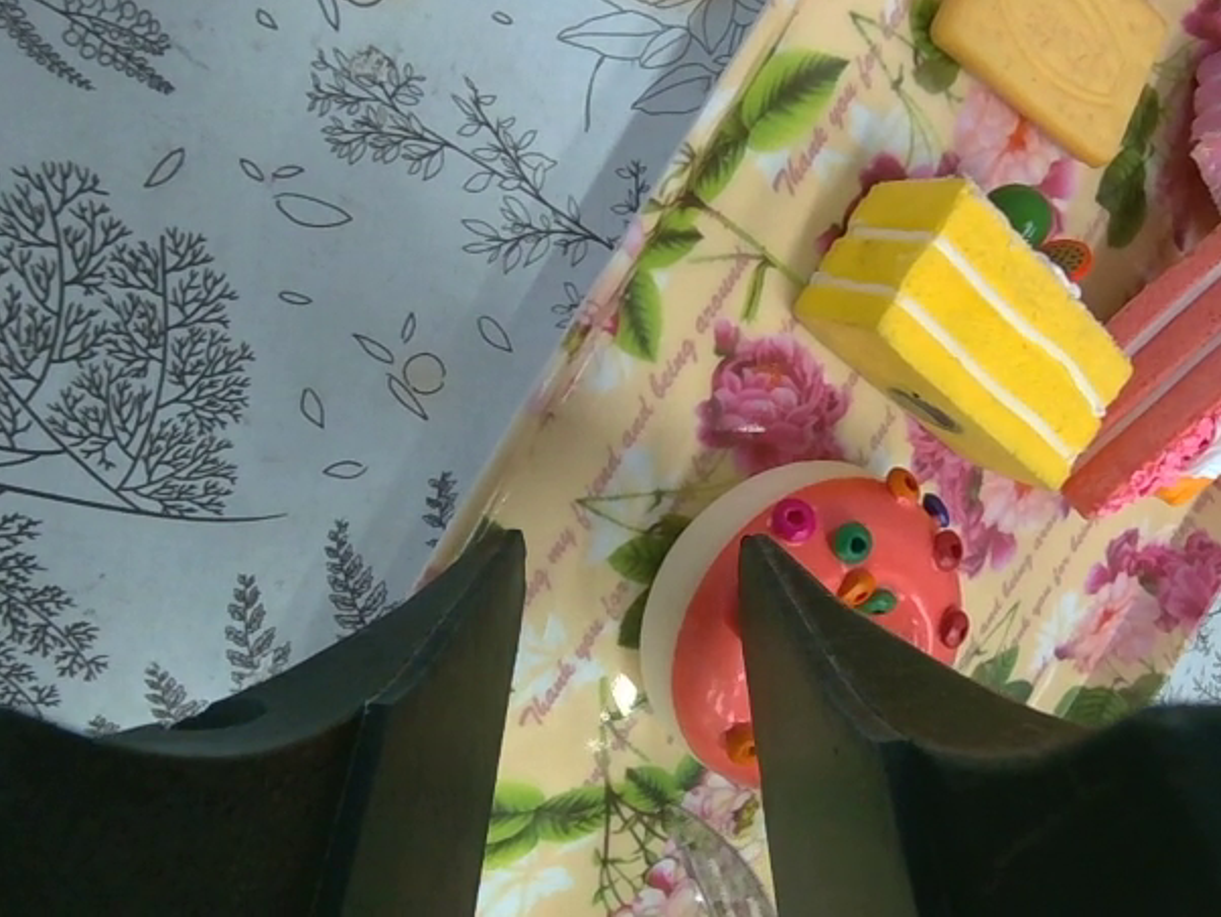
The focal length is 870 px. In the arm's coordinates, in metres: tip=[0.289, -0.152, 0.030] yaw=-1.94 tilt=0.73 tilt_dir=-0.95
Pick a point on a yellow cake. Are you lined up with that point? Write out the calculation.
Yellow cake: at (936, 303)
Going straight down, the gripper lands at: (584, 509)
Offset right in the image ≈ 0.056 m
Offset up in the image ≈ 0.040 m
Image right, in the arm's axes = (cos(yaw), sin(yaw)) = (cos(-1.94), sin(-1.94)) = (-0.361, -0.933)
Image up, in the arm's axes = (-sin(yaw), cos(yaw)) = (0.933, -0.361)
Move = offset right × image right + offset up × image up = 0.056 × (-0.361, -0.933) + 0.040 × (0.933, -0.361) = (0.017, -0.067) m
New position = tip + move = (0.289, -0.152) + (0.017, -0.067) = (0.306, -0.219) m
Distance to move = √(0.017² + (-0.067)²) = 0.069 m
Lined up (within 0.02 m)? 0.069 ≥ 0.02, so no
